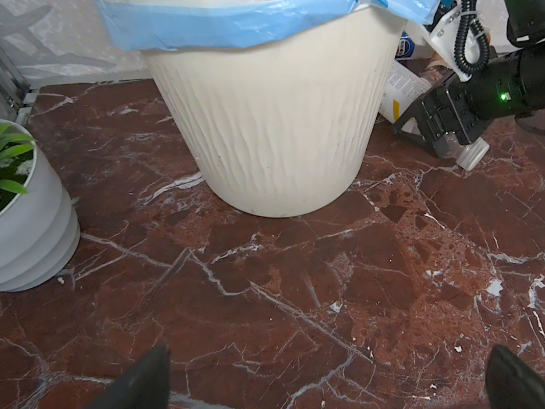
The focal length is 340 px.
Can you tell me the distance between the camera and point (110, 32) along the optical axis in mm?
244

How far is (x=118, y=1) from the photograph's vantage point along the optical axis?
0.707ft

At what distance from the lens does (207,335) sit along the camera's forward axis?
1.165ft

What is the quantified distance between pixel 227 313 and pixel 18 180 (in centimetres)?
20.8

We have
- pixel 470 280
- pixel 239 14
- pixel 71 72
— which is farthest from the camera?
pixel 71 72

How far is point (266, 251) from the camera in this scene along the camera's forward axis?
39.0 centimetres

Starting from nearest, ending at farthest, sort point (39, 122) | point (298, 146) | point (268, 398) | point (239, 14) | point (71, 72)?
point (239, 14) < point (298, 146) < point (268, 398) < point (39, 122) < point (71, 72)

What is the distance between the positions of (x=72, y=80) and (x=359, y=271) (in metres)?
0.490

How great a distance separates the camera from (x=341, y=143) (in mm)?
312

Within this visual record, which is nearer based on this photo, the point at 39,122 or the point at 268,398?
the point at 268,398

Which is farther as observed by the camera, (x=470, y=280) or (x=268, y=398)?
(x=470, y=280)

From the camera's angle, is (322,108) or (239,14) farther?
(322,108)

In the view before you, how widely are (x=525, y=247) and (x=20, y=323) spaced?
0.529 m

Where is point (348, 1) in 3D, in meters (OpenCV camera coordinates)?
(0.044, -0.109, 0.185)

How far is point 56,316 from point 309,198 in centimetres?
26.6

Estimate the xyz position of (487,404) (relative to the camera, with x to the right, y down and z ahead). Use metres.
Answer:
(0.195, 0.168, 0.299)

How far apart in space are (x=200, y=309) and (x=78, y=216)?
182mm

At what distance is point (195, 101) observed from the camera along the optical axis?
0.882ft

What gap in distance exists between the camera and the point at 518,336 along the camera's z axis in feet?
1.051

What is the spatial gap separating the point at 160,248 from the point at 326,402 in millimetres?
224

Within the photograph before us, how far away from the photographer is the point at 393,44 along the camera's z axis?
0.807 feet

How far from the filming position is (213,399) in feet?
1.078

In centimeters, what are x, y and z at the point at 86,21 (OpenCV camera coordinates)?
(-25.5, -24.3, 51.2)
